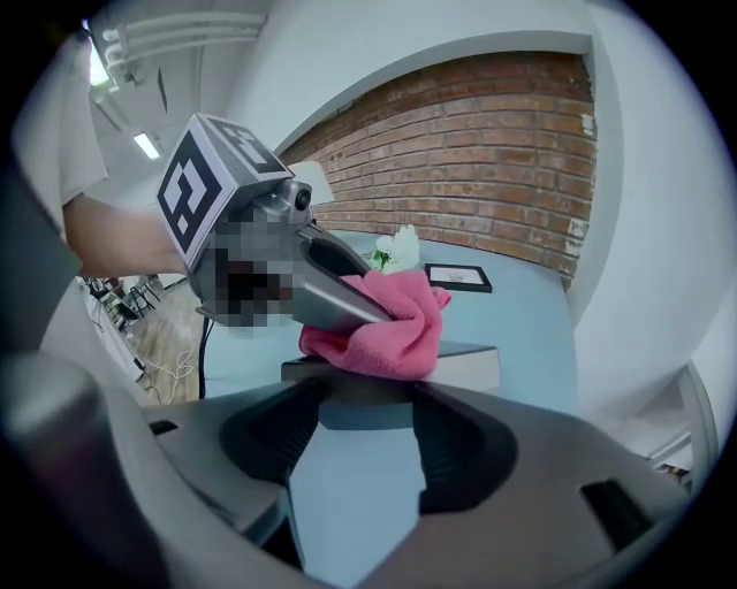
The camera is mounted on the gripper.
The spot at pixel (251, 366) has a depth from the camera of nine inches.
The spot at pixel (346, 339) lies at roughly five inches from the camera.
In camera coordinates, the spot at pixel (380, 183) has a depth of twenty-eight inches.
In camera coordinates, the spot at pixel (328, 429) has a depth of six inches.
Along the camera's viewing axis, the spot at pixel (489, 245) is twenty inches out.
The camera is separated from the spot at pixel (278, 336) by twelve inches.
The actual distance between the spot at pixel (380, 183) and the spot at pixel (346, 339) is close to thirty-one inches.
